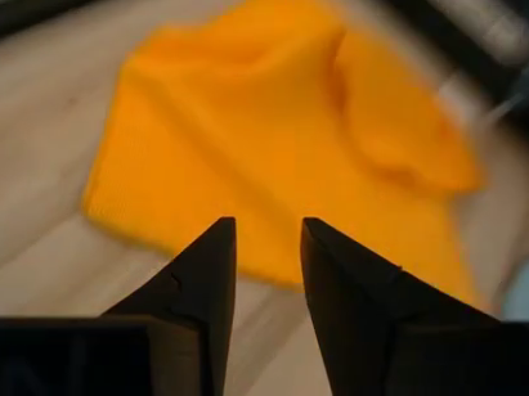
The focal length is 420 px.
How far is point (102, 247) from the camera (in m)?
0.245
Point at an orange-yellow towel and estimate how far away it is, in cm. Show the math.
Pixel: (279, 125)
Endpoints: (119, 85), (476, 185)
Size in pixels = sqrt((476 - 119)^2 + (185 - 85)^2) = 371 px
Actual size: about 30.9 cm
Depth = focal length * actual size / size in pixels = 420 * 30.9 / 371 = 35.0 cm
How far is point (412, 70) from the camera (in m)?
0.428
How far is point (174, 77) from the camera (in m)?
0.296
